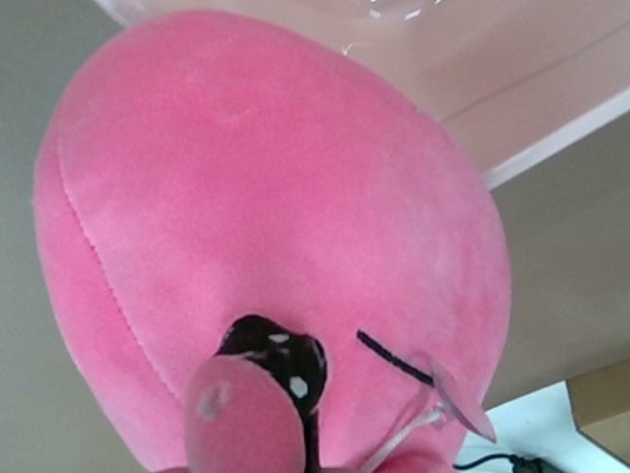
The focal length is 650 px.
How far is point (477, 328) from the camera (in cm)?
23.9
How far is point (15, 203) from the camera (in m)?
0.525
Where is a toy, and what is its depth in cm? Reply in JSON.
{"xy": [231, 174], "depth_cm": 17.2}
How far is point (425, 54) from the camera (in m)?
0.373
